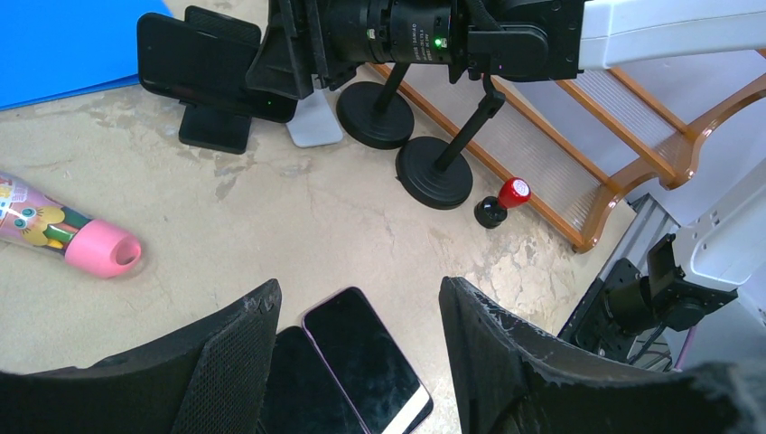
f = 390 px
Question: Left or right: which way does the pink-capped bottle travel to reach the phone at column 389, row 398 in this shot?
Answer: right

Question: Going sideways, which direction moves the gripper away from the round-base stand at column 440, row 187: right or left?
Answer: left

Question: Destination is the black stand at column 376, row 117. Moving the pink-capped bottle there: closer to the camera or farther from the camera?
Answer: farther

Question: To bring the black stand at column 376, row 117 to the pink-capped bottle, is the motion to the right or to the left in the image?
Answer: left

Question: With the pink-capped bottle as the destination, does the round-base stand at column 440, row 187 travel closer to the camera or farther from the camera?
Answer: closer

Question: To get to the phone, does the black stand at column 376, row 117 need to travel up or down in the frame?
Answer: down

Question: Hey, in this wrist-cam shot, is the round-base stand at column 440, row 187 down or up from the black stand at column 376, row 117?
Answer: down

